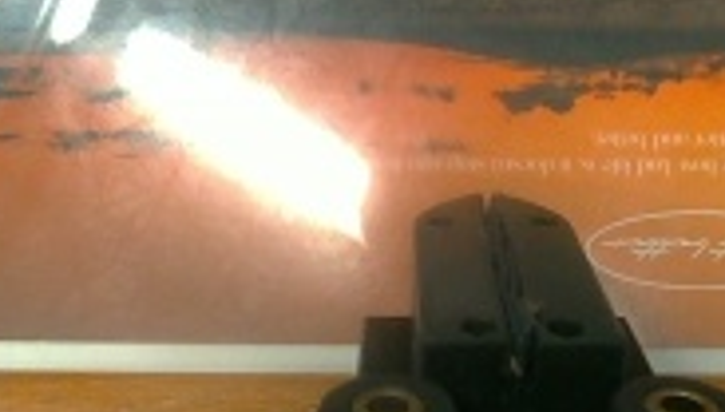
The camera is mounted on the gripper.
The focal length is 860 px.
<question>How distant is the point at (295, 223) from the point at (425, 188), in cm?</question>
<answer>1.6 cm</answer>
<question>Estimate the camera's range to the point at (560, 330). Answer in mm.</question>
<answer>Around 76 mm.</answer>
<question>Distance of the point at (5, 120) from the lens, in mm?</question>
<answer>100 mm.</answer>
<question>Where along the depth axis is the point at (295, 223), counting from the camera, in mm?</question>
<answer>The point at (295, 223) sits about 99 mm away.</answer>
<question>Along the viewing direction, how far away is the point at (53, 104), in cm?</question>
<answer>10.0 cm or so.</answer>
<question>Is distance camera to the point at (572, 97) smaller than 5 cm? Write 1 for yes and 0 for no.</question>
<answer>0</answer>
